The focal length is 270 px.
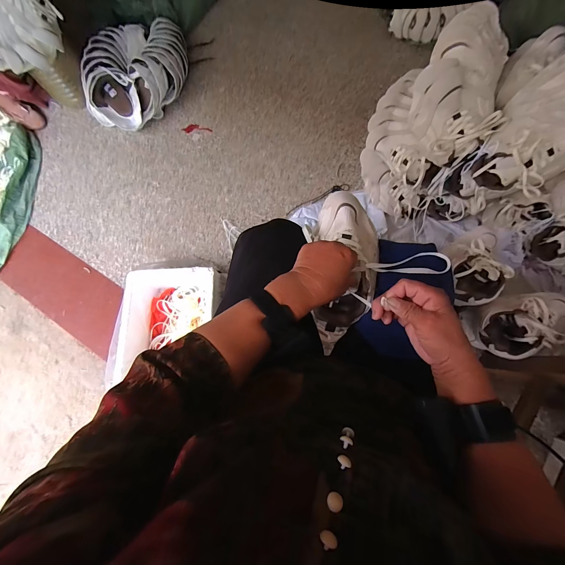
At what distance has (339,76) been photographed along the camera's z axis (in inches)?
43.65

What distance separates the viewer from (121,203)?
102.3 cm

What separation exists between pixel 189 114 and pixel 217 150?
22.0cm

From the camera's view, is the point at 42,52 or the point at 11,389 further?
the point at 11,389

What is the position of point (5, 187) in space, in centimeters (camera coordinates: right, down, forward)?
(-105.1, -35.9, 103.8)

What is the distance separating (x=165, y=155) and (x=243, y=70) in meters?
0.49

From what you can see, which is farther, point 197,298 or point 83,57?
point 83,57

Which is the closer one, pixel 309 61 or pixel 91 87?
pixel 91 87

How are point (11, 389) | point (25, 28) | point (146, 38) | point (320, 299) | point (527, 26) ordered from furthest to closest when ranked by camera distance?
point (146, 38)
point (11, 389)
point (25, 28)
point (527, 26)
point (320, 299)

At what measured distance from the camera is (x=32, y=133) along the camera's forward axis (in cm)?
109.0

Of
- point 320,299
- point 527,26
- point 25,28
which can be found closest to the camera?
point 320,299

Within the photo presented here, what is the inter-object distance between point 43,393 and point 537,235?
1.58m

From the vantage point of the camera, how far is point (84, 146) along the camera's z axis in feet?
3.60

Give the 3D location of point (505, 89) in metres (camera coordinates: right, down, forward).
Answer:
(0.513, -0.443, 0.630)

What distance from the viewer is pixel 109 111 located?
1047 mm

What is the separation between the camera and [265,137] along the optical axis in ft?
3.45

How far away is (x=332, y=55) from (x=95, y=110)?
3.176 ft

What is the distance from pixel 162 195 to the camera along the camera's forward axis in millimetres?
1022

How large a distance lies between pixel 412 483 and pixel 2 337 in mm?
1359

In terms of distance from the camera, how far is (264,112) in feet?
3.54

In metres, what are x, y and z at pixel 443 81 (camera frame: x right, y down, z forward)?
(0.323, -0.404, 0.550)

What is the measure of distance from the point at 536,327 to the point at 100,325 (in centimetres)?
119.7

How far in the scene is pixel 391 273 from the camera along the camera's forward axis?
0.45 metres
